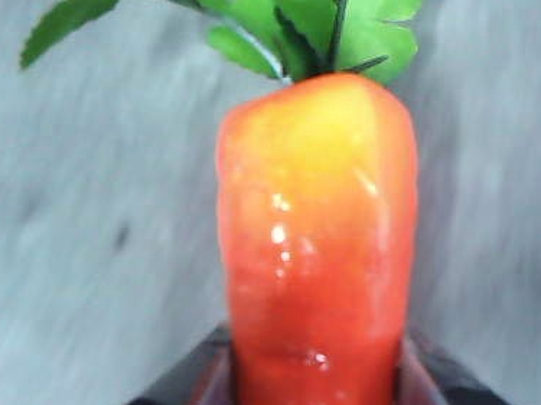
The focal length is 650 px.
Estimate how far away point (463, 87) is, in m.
0.15
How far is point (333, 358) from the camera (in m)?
0.11
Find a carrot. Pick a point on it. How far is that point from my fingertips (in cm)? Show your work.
Where the fingertips would meet: at (316, 339), depth ≈ 13.4 cm
Carrot: at (316, 154), depth ≈ 10.9 cm
Ahead = object depth − fingertip depth = 10.9 − 13.4 = -2.5 cm
Right of the fingertips ≈ 0.0 cm
Down from the fingertips ≈ -3.6 cm
Total distance = √(ahead² + right² + down²) = √((-2.5)² + 0.0² + (-3.6)²) = 4.4 cm
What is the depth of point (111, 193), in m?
0.16
